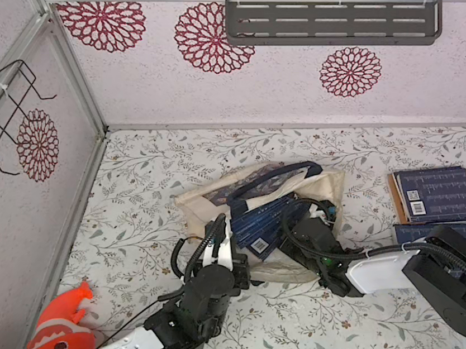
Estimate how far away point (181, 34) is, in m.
1.047
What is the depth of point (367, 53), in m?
1.104
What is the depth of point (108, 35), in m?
1.042
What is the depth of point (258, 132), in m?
1.228
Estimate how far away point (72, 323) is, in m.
0.820
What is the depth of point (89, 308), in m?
0.896
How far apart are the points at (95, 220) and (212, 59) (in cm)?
50.9
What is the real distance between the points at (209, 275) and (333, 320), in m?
0.369
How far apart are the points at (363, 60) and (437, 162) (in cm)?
35.3
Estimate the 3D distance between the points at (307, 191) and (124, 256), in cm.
45.4
